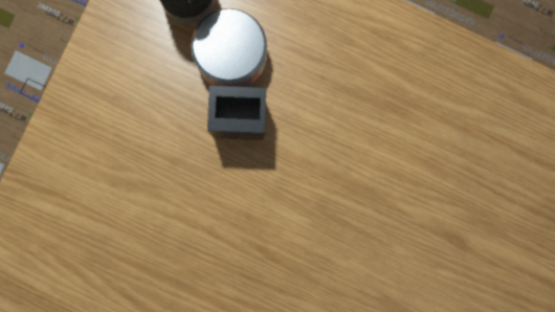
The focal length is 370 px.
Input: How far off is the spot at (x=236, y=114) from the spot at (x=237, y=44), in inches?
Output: 3.0 inches
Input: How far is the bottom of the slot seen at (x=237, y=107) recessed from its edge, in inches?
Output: 1.4 inches
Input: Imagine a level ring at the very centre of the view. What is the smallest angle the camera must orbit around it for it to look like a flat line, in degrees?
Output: 84 deg
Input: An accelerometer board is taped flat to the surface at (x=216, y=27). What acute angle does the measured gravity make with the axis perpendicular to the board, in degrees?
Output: 0 deg
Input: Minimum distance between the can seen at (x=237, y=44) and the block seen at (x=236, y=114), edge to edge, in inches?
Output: 0.4 inches
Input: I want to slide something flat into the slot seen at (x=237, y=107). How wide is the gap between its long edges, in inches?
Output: 0.9 inches
